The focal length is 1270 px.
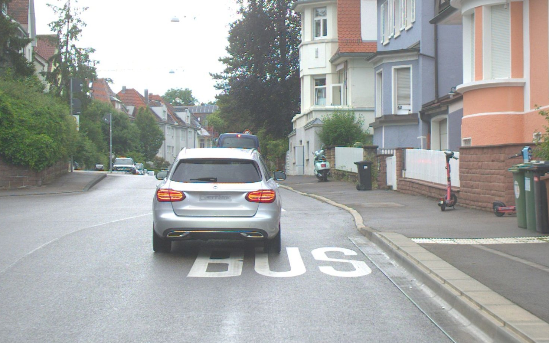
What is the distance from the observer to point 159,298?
12.6 metres

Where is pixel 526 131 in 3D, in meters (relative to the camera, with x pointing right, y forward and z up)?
(6.06, 30.72, 0.95)

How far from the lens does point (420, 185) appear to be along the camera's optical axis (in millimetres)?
34935

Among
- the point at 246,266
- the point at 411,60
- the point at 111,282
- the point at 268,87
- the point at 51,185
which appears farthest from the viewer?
the point at 268,87

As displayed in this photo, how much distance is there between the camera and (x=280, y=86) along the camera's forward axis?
230 ft

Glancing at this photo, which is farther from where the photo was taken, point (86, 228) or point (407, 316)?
point (86, 228)

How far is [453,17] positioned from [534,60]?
6.31 meters

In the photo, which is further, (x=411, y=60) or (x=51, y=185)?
(x=411, y=60)

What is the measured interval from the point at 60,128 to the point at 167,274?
2636cm

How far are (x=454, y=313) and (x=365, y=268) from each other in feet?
13.7

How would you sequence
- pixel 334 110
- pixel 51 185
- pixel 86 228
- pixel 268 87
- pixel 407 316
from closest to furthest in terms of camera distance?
pixel 407 316 < pixel 86 228 < pixel 51 185 < pixel 334 110 < pixel 268 87

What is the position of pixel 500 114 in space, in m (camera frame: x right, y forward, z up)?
(5.53, 31.18, 1.38)

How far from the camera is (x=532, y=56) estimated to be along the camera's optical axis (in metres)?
30.8

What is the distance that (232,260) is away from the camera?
16.7 metres

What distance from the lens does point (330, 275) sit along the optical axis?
14.9 meters

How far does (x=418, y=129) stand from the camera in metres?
43.8

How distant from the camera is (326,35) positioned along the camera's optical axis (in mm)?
61630

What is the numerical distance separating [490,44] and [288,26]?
37.5 metres

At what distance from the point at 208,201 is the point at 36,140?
24.1 m

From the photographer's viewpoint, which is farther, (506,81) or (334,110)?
(334,110)

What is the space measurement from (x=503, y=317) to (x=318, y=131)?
49640 mm

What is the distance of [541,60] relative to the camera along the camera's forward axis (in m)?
30.3

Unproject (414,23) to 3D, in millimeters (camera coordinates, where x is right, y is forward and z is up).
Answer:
(5083, 46333, 5335)
